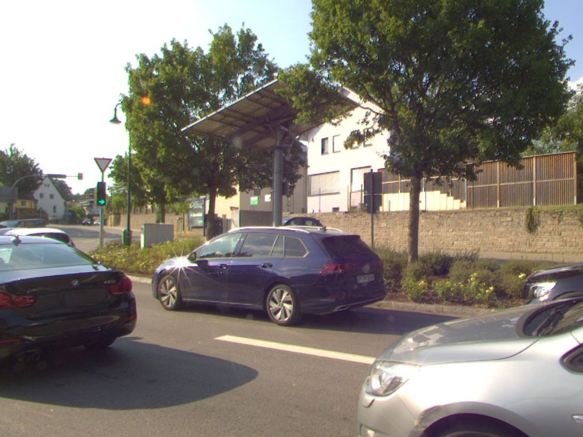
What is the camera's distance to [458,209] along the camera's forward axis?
28.7 meters

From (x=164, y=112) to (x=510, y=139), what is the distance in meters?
12.1

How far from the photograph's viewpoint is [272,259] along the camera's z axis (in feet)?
25.7

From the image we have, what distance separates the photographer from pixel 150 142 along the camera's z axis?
1827 centimetres

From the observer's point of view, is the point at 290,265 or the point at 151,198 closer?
the point at 290,265

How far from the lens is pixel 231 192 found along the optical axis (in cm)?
1996

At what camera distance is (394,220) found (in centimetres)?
2944

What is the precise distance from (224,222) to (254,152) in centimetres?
3048

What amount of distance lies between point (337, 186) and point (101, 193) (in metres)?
20.5

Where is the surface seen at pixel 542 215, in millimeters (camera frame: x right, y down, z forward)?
(11413, -106, 21864)

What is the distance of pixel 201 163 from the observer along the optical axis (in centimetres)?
1779

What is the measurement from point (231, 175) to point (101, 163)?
10.6 m

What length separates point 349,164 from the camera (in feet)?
132

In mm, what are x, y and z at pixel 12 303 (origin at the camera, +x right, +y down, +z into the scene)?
(-2592, 770, 5055)

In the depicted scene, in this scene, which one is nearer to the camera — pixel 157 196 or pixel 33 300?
pixel 33 300

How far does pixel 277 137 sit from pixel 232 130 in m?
1.42

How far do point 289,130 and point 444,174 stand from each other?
5.25 meters

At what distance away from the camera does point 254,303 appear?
26.3 feet

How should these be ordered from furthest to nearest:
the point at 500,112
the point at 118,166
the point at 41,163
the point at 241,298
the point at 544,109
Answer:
the point at 41,163, the point at 118,166, the point at 500,112, the point at 544,109, the point at 241,298

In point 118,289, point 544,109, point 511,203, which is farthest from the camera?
point 511,203

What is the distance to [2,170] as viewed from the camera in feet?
186

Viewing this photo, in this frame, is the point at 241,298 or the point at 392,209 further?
the point at 392,209

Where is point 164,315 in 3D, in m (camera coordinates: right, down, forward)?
(-2.12, 1.58, 8.82)
